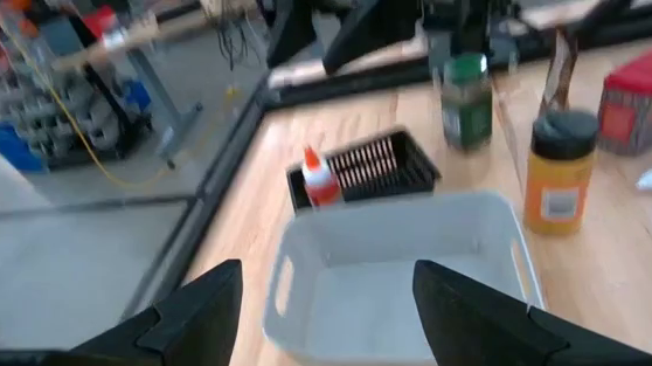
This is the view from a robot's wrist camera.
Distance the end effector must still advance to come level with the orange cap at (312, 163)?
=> 27.9 centimetres
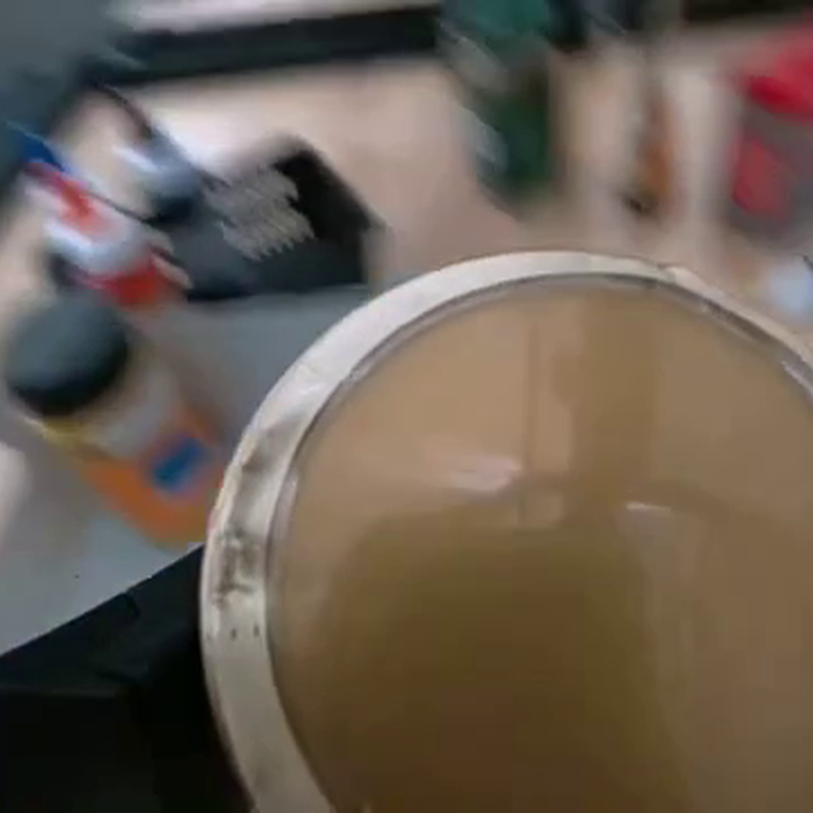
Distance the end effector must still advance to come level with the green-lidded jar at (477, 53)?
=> 29.9 centimetres
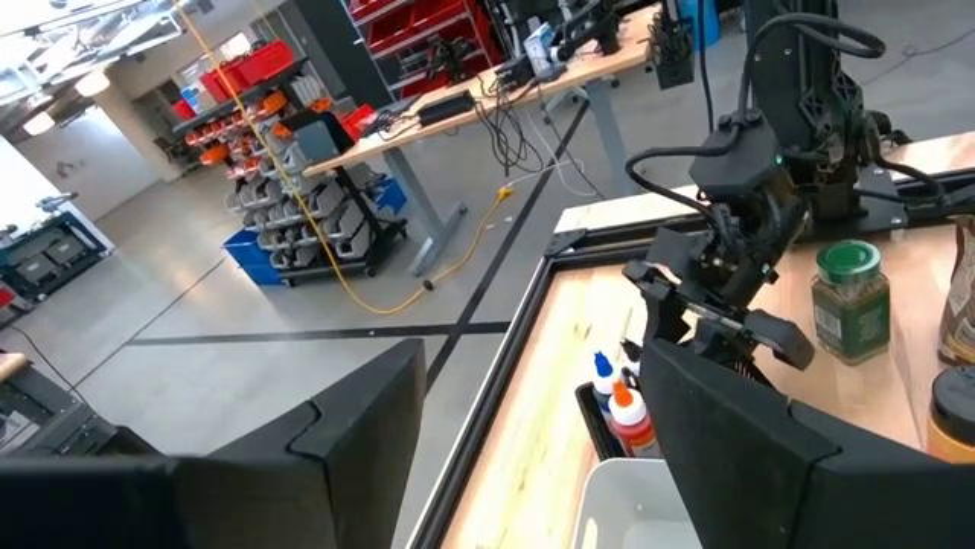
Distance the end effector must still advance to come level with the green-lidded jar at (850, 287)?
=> 27.7 centimetres
